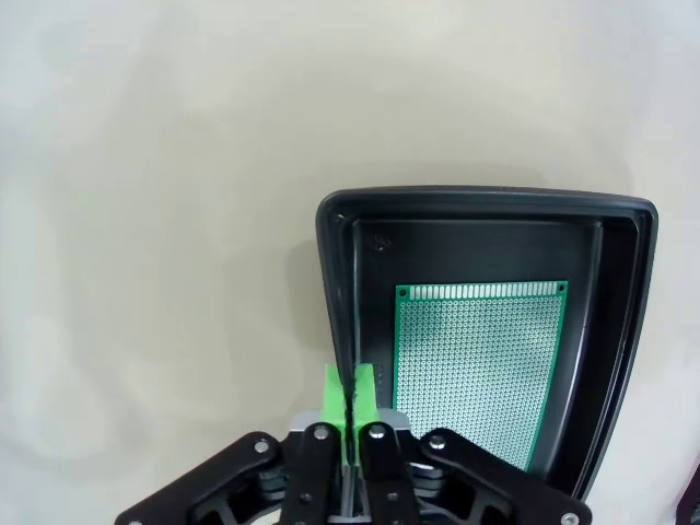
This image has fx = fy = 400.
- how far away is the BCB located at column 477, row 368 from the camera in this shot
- 6.2 inches
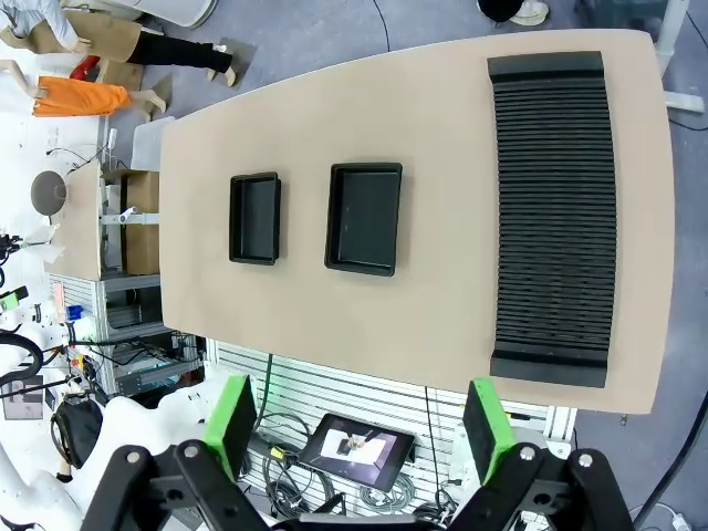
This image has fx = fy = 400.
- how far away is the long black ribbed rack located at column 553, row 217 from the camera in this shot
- 20.4 inches
